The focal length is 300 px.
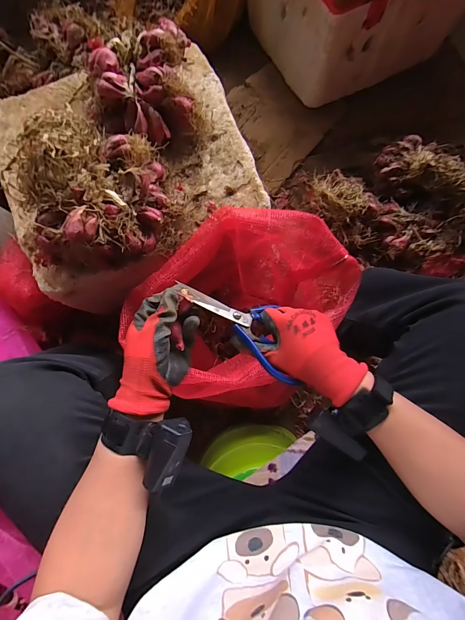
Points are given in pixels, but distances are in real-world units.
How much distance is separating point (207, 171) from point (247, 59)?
2.258 ft

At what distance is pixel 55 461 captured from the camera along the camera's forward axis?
1.024 feet

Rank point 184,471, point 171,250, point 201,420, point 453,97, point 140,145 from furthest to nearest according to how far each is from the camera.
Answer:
point 453,97
point 201,420
point 171,250
point 140,145
point 184,471

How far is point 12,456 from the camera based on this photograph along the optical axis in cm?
31.3

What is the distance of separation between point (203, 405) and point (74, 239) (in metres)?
0.496

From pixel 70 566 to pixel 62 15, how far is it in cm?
107.9

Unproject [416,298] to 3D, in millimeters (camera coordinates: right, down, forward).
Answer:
(276, -17, 445)

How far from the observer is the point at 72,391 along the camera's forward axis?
0.382m

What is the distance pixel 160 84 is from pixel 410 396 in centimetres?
58.8

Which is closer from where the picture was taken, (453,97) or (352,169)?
(352,169)

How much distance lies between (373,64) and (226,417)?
42.66 inches

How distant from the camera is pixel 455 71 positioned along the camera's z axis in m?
1.026

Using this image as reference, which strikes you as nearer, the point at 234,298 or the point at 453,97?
the point at 234,298

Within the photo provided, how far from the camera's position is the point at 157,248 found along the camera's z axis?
0.515m

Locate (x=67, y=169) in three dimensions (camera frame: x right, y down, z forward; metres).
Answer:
(-0.233, -0.198, 0.418)

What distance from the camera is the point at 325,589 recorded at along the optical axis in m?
0.240

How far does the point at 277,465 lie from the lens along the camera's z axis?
501mm

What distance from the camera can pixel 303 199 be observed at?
892 millimetres

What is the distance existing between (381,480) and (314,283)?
1.180 feet

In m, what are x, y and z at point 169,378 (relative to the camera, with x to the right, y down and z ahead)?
(-0.072, 0.077, 0.336)

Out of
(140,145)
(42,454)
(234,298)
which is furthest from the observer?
(234,298)

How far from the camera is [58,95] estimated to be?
57.3 cm

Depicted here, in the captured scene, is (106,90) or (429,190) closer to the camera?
(106,90)
